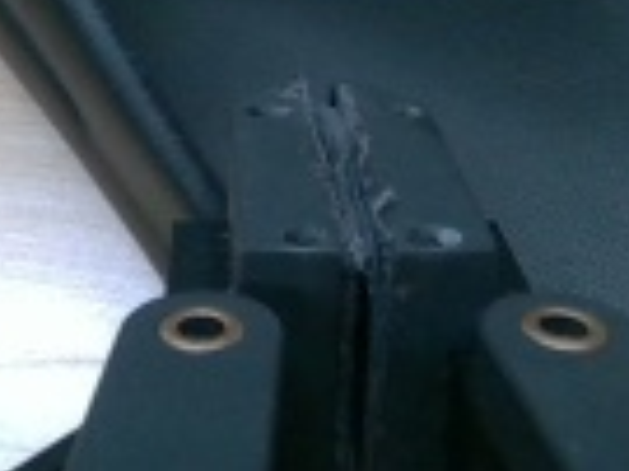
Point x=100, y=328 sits 15.6 cm from the camera.
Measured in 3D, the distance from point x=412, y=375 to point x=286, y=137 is 2.6 cm.
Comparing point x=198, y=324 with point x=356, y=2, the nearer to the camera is point x=198, y=324.
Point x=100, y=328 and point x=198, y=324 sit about 8.6 cm from each other.
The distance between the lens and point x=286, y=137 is 9.6 cm.
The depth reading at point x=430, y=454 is 8.6 cm.
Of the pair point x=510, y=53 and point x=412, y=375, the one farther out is point x=510, y=53.
